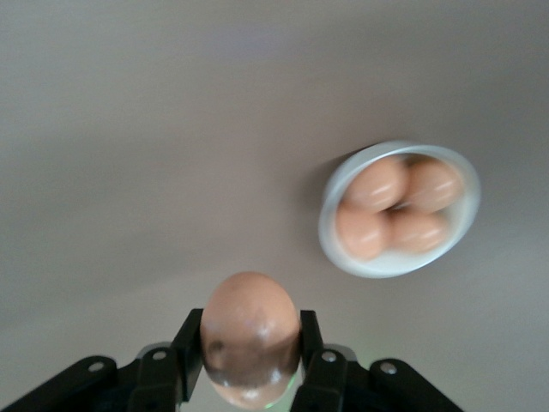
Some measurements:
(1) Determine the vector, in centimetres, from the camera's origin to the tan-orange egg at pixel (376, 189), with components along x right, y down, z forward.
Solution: (7.3, -1.3, 24.4)
